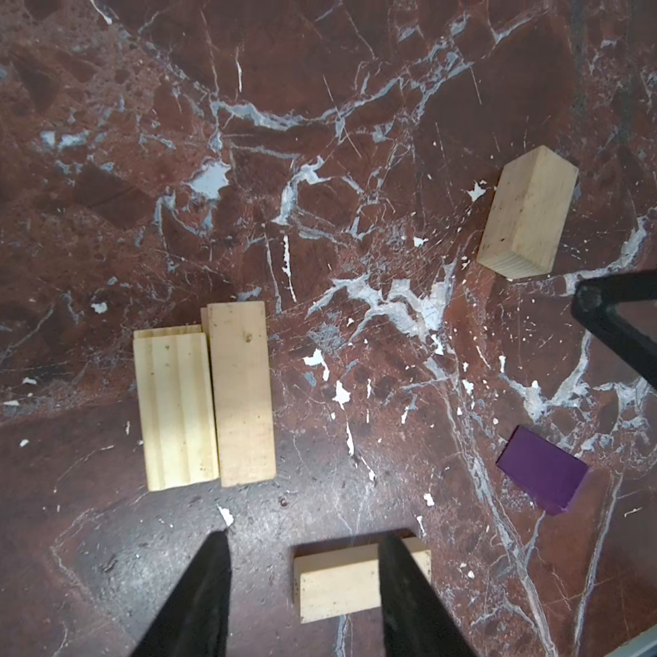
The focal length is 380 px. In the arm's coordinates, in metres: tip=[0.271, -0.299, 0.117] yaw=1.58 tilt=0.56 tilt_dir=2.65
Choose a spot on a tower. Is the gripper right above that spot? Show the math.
Tower: pixel (208, 400)
Where the gripper would land: (255, 465)
Offset right in the picture ≈ -0.021 m
Offset up in the picture ≈ 0.028 m
Picture right, in the arm's axes = (cos(yaw), sin(yaw)) = (cos(1.58), sin(1.58)) = (-0.009, 1.000)
Picture up, in the arm's axes = (-sin(yaw), cos(yaw)) = (-1.000, -0.009)
Move = offset right · picture right + offset up · picture up = -0.021 · (-0.009, 1.000) + 0.028 · (-1.000, -0.009) = (-0.028, -0.021) m
Target = tip + move = (0.271, -0.299) + (-0.028, -0.021) = (0.243, -0.320) m
Length of the move = √((-0.028)² + (-0.021)²) = 0.035 m
Lined up (within 0.02 m)? 0.035 ≥ 0.02, so no
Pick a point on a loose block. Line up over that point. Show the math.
Loose block: pixel (344, 583)
Where the gripper would land: (255, 465)
Offset right in the picture ≈ 0.048 m
Offset up in the picture ≈ -0.066 m
Picture right, in the arm's axes = (cos(yaw), sin(yaw)) = (cos(1.58), sin(1.58)) = (-0.009, 1.000)
Picture up, in the arm's axes = (-sin(yaw), cos(yaw)) = (-1.000, -0.009)
Move = offset right · picture right + offset up · picture up = 0.048 · (-0.009, 1.000) + (-0.066) · (-1.000, -0.009) = (0.066, 0.049) m
Target = tip + move = (0.271, -0.299) + (0.066, 0.049) = (0.337, -0.250) m
Length of the move = √(0.066² + 0.049²) = 0.082 m
Lined up before moving (within 0.02 m)? 0.082 ≥ 0.02, so no
